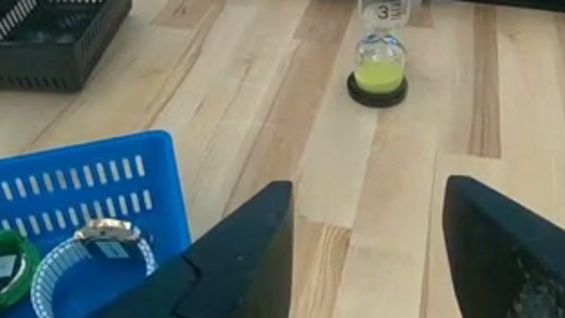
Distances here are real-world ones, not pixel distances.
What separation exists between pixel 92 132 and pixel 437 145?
24.2 centimetres

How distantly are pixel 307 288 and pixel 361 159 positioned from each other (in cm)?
10.4

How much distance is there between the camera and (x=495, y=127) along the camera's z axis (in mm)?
409

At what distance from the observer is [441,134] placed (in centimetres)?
40.6

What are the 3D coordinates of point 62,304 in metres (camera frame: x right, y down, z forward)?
(-0.113, 0.074, 0.319)

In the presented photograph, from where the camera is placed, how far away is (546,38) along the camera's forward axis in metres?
0.49

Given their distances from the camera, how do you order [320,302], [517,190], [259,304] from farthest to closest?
[517,190]
[320,302]
[259,304]

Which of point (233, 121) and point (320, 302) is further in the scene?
point (233, 121)

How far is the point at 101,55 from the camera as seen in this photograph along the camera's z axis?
0.48 metres

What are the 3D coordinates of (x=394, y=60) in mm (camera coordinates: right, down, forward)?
(82, -72, 420)

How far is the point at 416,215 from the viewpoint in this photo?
35.5cm

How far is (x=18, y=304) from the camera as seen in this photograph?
321 millimetres

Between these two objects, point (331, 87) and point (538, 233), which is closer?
point (538, 233)

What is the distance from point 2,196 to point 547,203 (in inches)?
12.46

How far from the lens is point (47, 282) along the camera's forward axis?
30.8 centimetres

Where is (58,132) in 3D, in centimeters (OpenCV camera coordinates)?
(-15.7, -1.9, 42.4)

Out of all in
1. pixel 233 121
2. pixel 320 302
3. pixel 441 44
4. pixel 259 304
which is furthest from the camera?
pixel 441 44

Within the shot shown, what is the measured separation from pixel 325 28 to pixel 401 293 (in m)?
0.27

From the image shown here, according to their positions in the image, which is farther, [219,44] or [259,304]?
[219,44]

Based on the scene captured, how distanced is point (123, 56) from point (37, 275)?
0.23m

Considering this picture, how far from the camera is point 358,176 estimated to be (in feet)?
1.25

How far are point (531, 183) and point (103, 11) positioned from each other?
34.4cm

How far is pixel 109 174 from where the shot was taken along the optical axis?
336 millimetres
